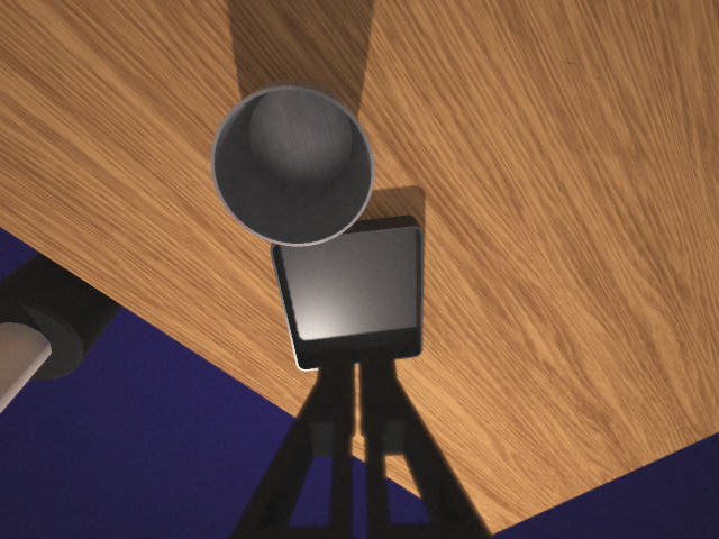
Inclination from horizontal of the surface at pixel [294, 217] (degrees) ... 88
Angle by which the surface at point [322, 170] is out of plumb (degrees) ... 90
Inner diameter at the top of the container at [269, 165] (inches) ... 3.1
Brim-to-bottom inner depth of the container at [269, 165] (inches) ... 3.2
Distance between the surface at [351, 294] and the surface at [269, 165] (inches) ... 5.1
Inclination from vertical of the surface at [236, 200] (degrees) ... 0
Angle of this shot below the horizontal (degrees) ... 58
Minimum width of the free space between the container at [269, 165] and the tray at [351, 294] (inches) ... 1.1
